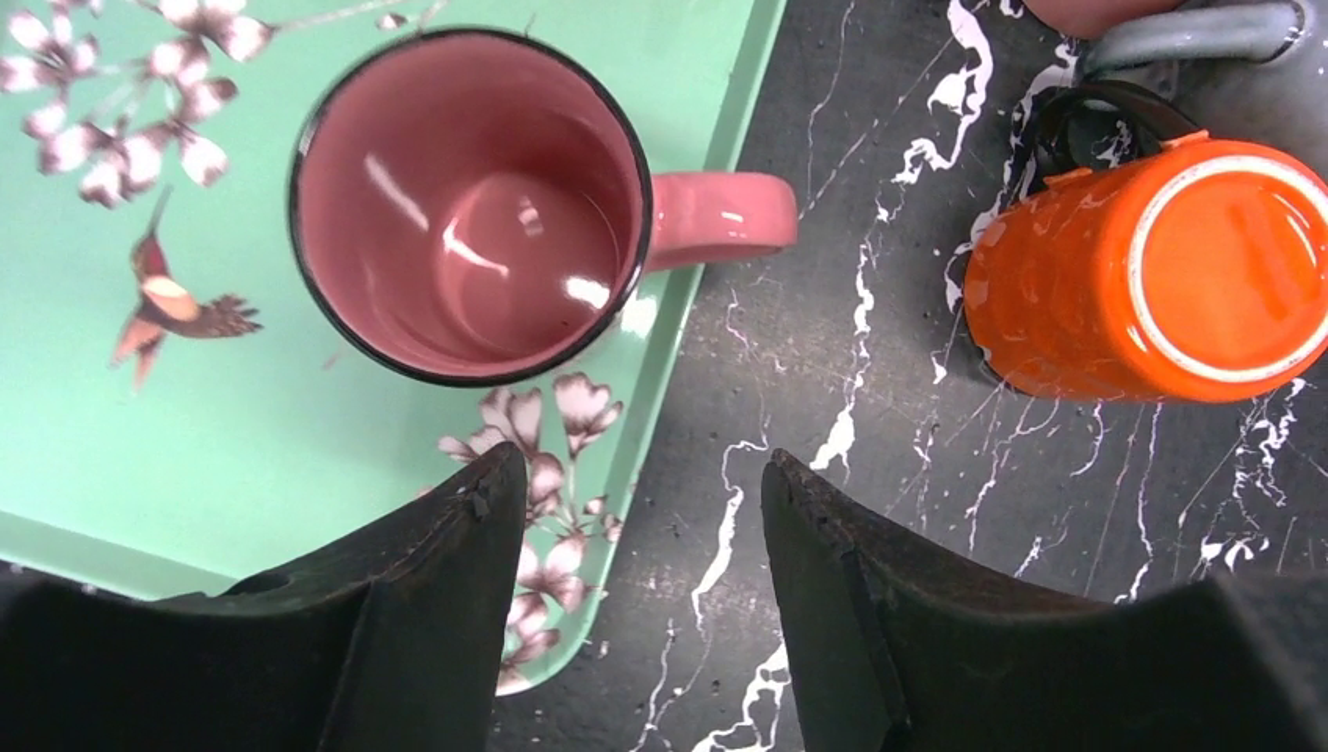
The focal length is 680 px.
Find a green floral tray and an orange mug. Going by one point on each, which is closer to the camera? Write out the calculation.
Green floral tray: at (201, 458), depth ≈ 27.8 cm
Orange mug: at (1145, 278), depth ≈ 20.4 cm
Compare the depths: 20.4 < 27.8
Closer to the camera: orange mug
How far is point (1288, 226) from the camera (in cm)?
20.6
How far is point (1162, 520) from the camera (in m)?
0.29
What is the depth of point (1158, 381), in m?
0.21
